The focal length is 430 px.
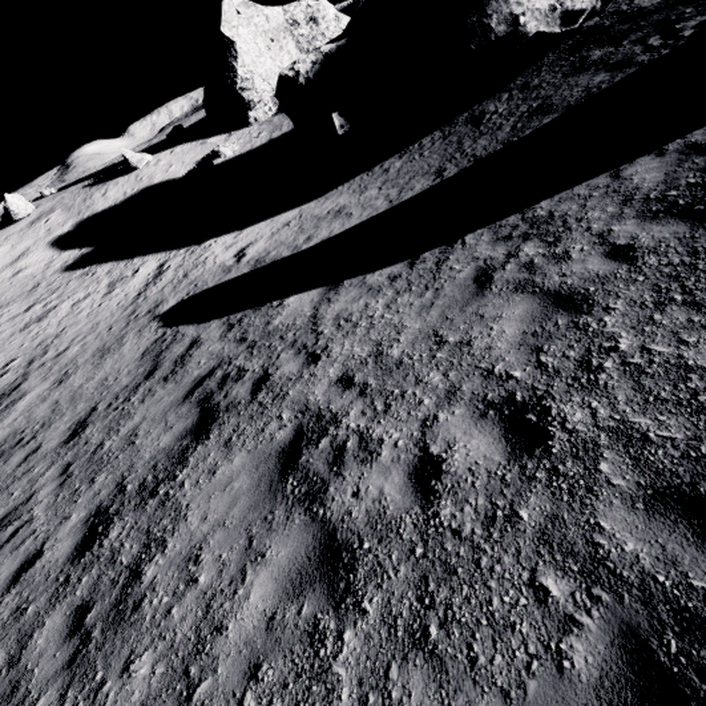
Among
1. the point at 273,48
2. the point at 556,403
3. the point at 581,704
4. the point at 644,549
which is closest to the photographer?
the point at 581,704

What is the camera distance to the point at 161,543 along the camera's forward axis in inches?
201

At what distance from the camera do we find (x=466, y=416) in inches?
179

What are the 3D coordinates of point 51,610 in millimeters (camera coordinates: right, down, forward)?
(-3511, 2995, 4978)

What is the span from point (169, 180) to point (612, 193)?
30.0 metres

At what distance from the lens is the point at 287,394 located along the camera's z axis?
22.1 feet

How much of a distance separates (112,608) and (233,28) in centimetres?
3618

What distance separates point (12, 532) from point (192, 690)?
5.44 m

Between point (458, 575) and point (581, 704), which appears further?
point (458, 575)

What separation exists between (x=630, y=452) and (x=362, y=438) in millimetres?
2686

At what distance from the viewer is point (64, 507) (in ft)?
22.5

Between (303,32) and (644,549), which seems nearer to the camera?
(644,549)

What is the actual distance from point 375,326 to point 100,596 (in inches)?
205

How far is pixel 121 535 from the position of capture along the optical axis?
5.61 m

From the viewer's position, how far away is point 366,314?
7901 mm

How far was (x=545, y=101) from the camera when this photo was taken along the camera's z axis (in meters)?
13.1

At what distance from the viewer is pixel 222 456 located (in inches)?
239

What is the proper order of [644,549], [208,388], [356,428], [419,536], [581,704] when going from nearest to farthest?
[581,704]
[644,549]
[419,536]
[356,428]
[208,388]

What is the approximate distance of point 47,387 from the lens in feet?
40.3

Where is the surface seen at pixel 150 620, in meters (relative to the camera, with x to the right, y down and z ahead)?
(-1.99, 2.63, 4.22)

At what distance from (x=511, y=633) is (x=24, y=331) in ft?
69.1

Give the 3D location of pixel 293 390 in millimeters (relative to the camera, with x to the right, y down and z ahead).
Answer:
(-950, 584, 6759)

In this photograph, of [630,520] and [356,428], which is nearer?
[630,520]
